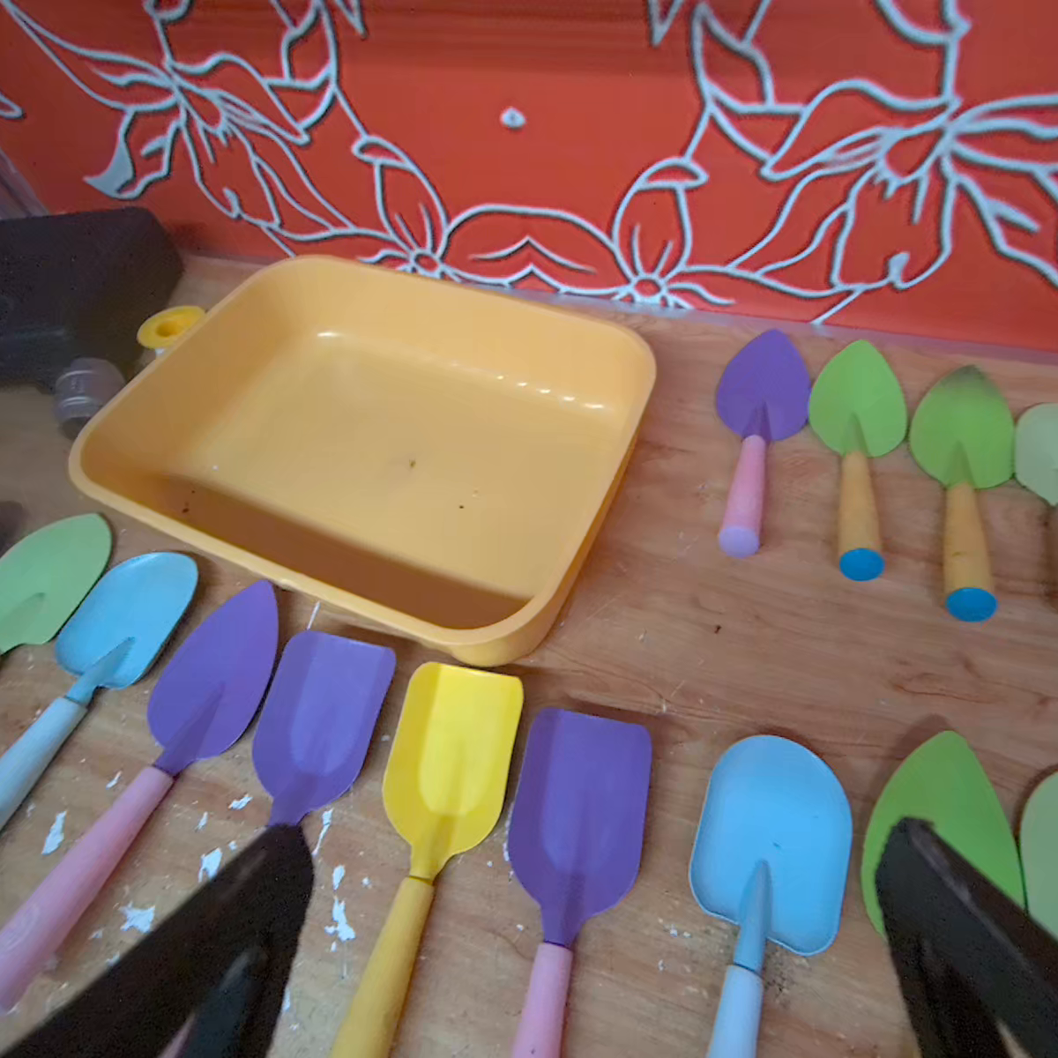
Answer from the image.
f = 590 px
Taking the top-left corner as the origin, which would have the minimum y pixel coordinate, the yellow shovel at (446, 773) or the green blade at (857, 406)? the green blade
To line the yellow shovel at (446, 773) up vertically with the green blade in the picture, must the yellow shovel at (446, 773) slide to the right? yes
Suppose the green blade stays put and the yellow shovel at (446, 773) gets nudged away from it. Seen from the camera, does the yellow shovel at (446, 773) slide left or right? left
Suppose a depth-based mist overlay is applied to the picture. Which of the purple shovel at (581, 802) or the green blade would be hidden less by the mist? the purple shovel
